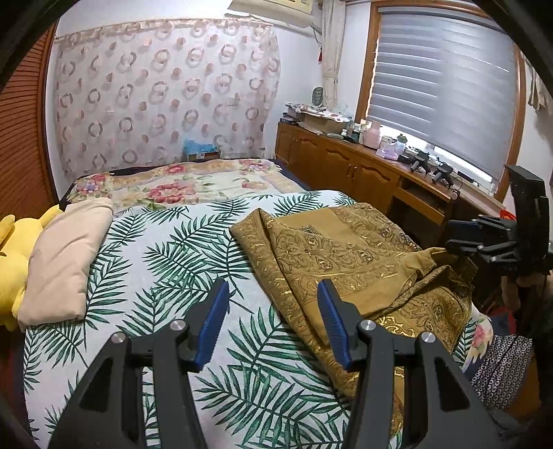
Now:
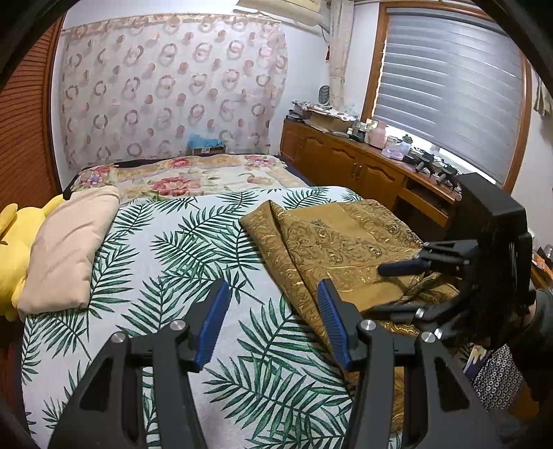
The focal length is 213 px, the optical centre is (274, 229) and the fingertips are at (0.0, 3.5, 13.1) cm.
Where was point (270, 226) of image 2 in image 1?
[259, 234]
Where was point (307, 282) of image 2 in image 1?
[294, 291]
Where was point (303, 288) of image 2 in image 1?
[291, 297]
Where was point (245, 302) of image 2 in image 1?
[235, 311]
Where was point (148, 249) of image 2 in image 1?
[141, 261]
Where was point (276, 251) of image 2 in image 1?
[265, 260]
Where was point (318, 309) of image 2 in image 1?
[306, 317]
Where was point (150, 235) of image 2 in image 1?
[143, 246]
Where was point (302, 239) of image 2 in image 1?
[291, 247]
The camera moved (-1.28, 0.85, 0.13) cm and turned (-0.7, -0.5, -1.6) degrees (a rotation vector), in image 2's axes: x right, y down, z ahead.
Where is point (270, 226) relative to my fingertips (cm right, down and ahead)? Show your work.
In image 1: (259, 234)
Lens distortion: small
With the camera's turn undone = (259, 234) rotated by (0.7, 0.5, 1.6) degrees = (261, 231)
Shift in x = 261 − 270 = -9 px, too small to triangulate
Estimated depth ≈ 30.3 cm
Right of the camera = (x − centre x) × depth ÷ focal length = (270 − 274) × 30.3 ÷ 213 = -0.6 cm
Down from the camera = (y − centre y) × depth ÷ focal length = (226 − 229) × 30.3 ÷ 213 = -0.4 cm
Offset = (right, down, depth) − fingertips = (-0.6, -0.4, 30.3) − (0.0, 3.5, 13.1) = (-0.6, -3.9, 17.2) cm
Would closing now pinch that exact spot? no
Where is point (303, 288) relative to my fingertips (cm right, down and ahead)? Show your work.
In image 1: (291, 297)
Lens distortion: small
With the camera's turn undone = (291, 297) rotated by (0.7, 0.5, 1.6) degrees = (291, 295)
Shift in x = 291 − 303 = -12 px
Pixels from centre = 291 − 274 = 17 px
Depth = (focal length × move right − pixels from centre × move ahead) ÷ shift = (213 × (-1.28) − 17 × 0.13) ÷ (-12) = (-272.64 − 2.21) ÷ (-12) = -274.85 ÷ (-12) = 22.9 cm
Right of the camera ≈ 3.2 cm
Down from the camera ≈ 6.6 cm
Offset = (right, down, depth) − fingertips = (3.2, 6.6, 22.9) − (0.0, 3.5, 13.1) = (3.2, 3.1, 9.8) cm
Would closing now pinch that exact spot? no
